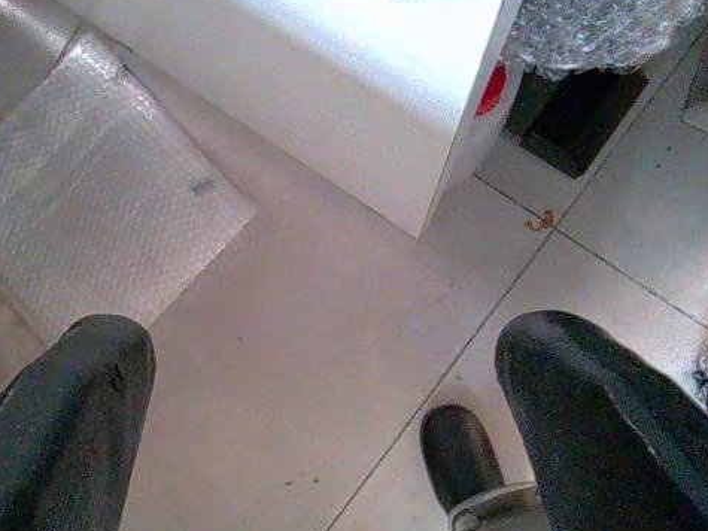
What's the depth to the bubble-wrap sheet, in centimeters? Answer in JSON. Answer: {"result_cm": 70.8}
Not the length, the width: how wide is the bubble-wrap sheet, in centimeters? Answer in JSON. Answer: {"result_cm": 29.2}
